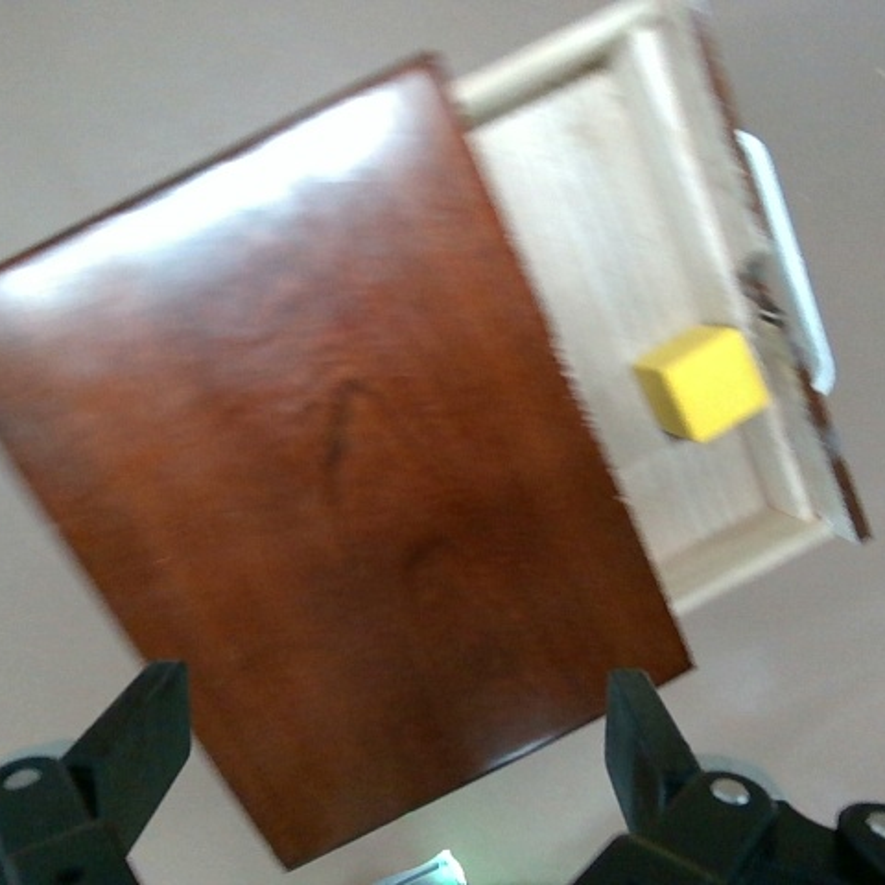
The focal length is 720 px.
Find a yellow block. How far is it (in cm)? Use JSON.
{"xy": [701, 382], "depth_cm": 40.6}
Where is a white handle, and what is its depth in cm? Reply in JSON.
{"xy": [821, 360], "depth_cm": 39.2}
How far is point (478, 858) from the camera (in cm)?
66.5
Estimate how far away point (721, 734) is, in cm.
65.9
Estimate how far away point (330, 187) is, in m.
0.316
